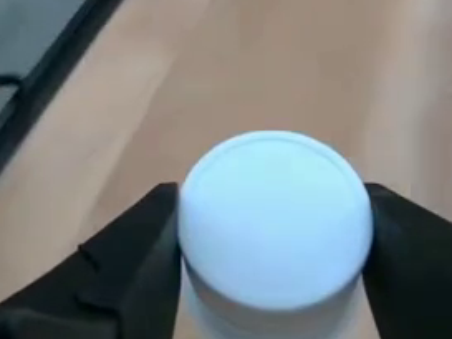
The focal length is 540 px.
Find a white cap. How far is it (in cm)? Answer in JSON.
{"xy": [275, 219], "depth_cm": 9.3}
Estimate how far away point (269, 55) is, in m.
0.261
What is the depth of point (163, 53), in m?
0.265
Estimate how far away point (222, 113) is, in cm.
24.0
